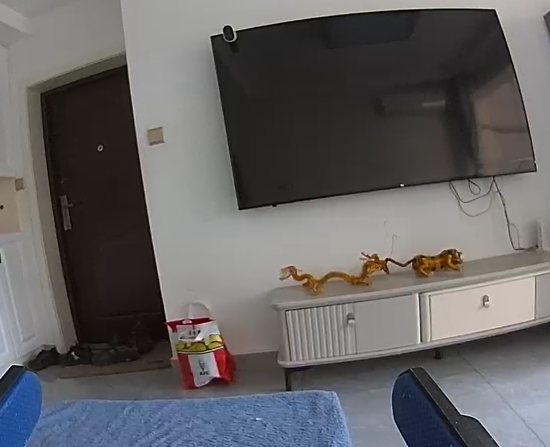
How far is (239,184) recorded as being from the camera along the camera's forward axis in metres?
1.880

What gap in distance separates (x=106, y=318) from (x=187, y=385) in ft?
3.788

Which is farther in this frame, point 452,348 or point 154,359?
point 154,359

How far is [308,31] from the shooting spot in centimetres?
183.0

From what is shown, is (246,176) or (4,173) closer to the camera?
(246,176)

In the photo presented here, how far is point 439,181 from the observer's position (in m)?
1.833

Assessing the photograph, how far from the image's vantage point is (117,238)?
2.638 m

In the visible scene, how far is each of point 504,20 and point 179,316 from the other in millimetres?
2371

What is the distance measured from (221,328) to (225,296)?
16.5 centimetres

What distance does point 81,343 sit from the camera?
103.80 inches

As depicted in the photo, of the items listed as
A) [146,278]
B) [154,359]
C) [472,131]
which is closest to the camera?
[472,131]

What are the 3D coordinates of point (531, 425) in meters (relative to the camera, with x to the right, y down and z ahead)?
(0.863, 0.624, 1.034)

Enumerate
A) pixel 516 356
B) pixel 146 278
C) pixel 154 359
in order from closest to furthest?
pixel 516 356 → pixel 154 359 → pixel 146 278

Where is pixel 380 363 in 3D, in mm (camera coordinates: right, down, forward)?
(500, 634, 1793)

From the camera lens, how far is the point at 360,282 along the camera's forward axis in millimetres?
1784

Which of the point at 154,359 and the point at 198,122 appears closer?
the point at 198,122

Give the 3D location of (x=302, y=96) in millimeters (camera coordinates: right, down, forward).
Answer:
(134, -585, 1846)

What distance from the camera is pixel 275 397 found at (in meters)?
0.682

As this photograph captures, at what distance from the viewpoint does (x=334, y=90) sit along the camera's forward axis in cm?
183.6

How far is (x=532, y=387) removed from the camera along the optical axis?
1.261m

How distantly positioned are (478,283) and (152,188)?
159.1 centimetres

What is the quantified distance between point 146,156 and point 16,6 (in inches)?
62.52

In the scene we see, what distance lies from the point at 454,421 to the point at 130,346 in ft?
8.353
